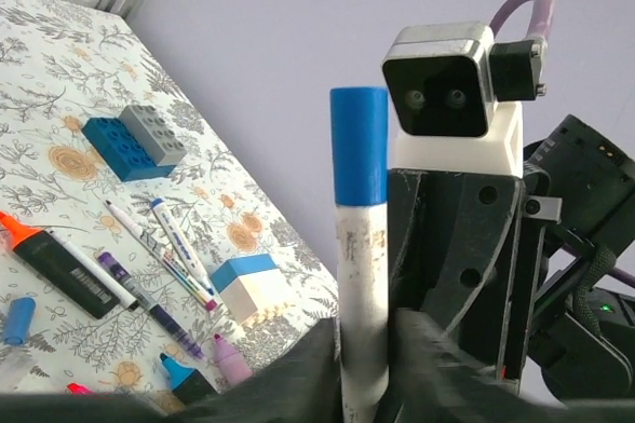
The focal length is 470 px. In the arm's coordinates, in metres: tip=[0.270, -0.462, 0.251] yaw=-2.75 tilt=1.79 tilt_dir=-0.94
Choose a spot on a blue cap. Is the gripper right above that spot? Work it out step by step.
Blue cap: pixel (356, 103)
Where the gripper would land: below the picture
Offset right in the picture ~ -0.050 m
Offset up in the picture ~ 0.001 m
Picture right, in the arm's axes = (cos(yaw), sin(yaw)) = (cos(-2.75), sin(-2.75)) = (-0.924, -0.382)
Picture up, in the arm's axes = (-sin(yaw), cos(yaw)) = (0.382, -0.924)
Move = offset right * picture right + offset up * picture up = -0.050 * (-0.924, -0.382) + 0.001 * (0.382, -0.924) = (0.047, 0.018) m
New position = tip + move = (0.270, -0.462) + (0.047, 0.018) = (0.317, -0.444) m
Distance to move = sqrt(0.047**2 + 0.018**2) = 0.050 m
Lined up (within 0.02 m)? 0.050 >= 0.02, so no
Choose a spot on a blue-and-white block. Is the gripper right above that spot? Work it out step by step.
Blue-and-white block: pixel (248, 281)
Where the gripper would land: below the picture
Offset right in the picture ~ 0.028 m
Offset up in the picture ~ 0.257 m
Picture right, in the arm's axes = (cos(yaw), sin(yaw)) = (cos(-2.75), sin(-2.75)) = (-0.924, -0.382)
Picture up, in the arm's axes = (-sin(yaw), cos(yaw)) = (0.382, -0.924)
Move = offset right * picture right + offset up * picture up = 0.028 * (-0.924, -0.382) + 0.257 * (0.382, -0.924) = (0.072, -0.248) m
New position = tip + move = (0.270, -0.462) + (0.072, -0.248) = (0.342, -0.710) m
Distance to move = sqrt(0.072**2 + (-0.248)**2) = 0.258 m
Lined up (within 0.02 m)? 0.258 >= 0.02, so no
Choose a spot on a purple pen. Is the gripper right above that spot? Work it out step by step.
Purple pen: pixel (170, 324)
Where the gripper would land: below the picture
Offset right in the picture ~ -0.010 m
Offset up in the picture ~ 0.180 m
Picture right, in the arm's axes = (cos(yaw), sin(yaw)) = (cos(-2.75), sin(-2.75)) = (-0.924, -0.382)
Picture up, in the arm's axes = (-sin(yaw), cos(yaw)) = (0.382, -0.924)
Move = offset right * picture right + offset up * picture up = -0.010 * (-0.924, -0.382) + 0.180 * (0.382, -0.924) = (0.078, -0.163) m
New position = tip + move = (0.270, -0.462) + (0.078, -0.163) = (0.348, -0.625) m
Distance to move = sqrt(0.078**2 + (-0.163)**2) = 0.181 m
Lined up (within 0.02 m)? 0.181 >= 0.02, so no
